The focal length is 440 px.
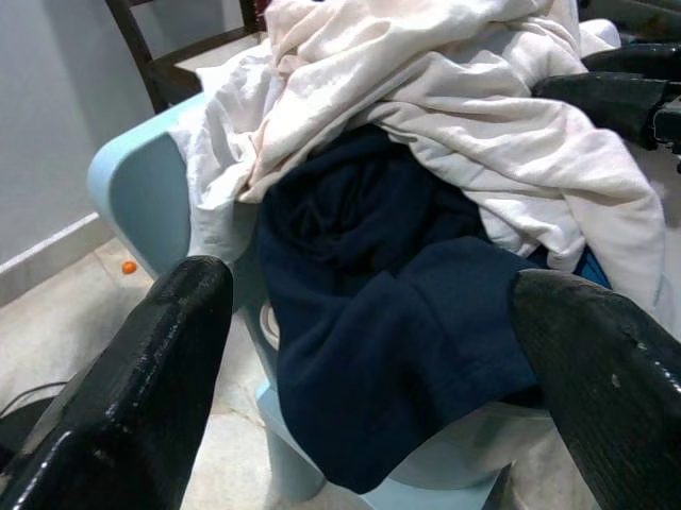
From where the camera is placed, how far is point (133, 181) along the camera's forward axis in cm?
29.2

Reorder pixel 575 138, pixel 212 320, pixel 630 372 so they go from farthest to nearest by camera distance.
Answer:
pixel 575 138, pixel 212 320, pixel 630 372

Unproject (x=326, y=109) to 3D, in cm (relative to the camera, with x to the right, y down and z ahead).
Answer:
(-0.9, -7.8, 22.8)

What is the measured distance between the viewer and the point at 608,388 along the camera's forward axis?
0.222ft

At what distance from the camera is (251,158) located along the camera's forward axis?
0.300 meters

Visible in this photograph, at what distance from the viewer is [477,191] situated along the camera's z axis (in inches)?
8.54

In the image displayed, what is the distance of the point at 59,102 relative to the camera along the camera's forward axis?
0.934m

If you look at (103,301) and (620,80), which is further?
(103,301)

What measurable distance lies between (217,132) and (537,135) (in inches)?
8.25

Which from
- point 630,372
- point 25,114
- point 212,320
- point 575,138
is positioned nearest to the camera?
point 630,372

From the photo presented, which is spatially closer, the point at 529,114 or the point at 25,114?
the point at 529,114

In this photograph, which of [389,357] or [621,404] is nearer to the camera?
[621,404]

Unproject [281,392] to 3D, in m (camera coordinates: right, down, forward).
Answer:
(-0.035, 0.078, 0.243)

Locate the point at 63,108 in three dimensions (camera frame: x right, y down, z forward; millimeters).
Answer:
(-624, -329, 945)

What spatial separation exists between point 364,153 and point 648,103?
133mm

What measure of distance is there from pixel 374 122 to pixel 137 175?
6.65 inches

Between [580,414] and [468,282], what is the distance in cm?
12.5

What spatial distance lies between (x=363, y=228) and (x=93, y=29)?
1010 mm

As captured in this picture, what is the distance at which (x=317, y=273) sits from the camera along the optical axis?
0.818ft

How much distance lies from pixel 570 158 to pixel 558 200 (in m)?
0.022

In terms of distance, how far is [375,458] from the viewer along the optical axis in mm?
221

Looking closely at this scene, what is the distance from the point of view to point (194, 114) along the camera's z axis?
30.5cm

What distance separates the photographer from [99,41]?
0.949 meters
